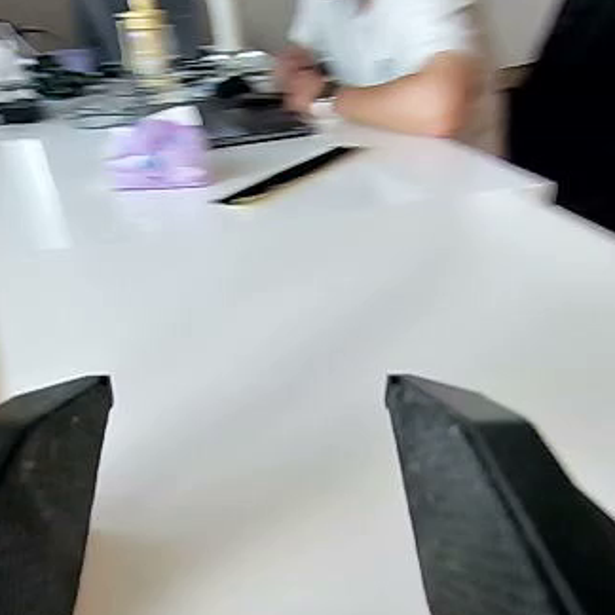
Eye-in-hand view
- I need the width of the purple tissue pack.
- Around 12.0 cm.
